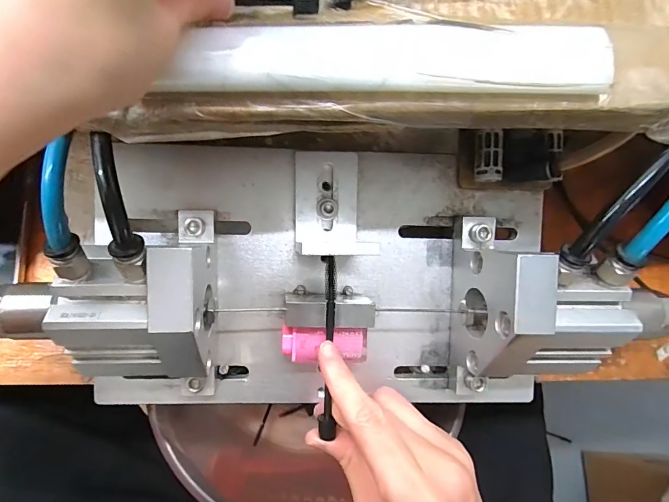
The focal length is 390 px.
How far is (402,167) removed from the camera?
24.6 centimetres

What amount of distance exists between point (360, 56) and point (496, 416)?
41.8cm

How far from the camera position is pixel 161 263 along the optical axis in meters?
0.162

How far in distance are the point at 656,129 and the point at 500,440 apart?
0.358 metres

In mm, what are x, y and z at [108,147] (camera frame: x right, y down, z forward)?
(-97, -44, 157)

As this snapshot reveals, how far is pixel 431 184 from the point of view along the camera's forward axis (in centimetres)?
24.8

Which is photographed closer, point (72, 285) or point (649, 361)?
point (72, 285)

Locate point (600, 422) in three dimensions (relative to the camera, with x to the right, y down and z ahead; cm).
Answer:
(77.7, 50.5, 121.4)

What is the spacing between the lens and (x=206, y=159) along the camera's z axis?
0.762 feet

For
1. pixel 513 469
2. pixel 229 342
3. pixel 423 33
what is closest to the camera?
pixel 423 33

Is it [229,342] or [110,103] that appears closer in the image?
[110,103]

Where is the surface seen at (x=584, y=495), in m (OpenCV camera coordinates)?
(0.582, 0.574, 0.965)

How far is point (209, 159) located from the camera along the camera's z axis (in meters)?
0.233

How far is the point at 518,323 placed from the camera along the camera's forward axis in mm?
187

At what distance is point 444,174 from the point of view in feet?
0.815

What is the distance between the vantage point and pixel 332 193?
0.233 meters

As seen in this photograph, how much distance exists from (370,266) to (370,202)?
0.131ft

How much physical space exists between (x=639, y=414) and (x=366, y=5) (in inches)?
55.55

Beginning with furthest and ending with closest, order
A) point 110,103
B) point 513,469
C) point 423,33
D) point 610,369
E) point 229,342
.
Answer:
point 513,469
point 610,369
point 229,342
point 423,33
point 110,103

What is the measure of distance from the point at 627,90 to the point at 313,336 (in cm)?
17.9

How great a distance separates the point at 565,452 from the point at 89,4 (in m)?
1.248

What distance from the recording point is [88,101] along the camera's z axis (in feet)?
0.298

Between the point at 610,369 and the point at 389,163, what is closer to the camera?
the point at 389,163
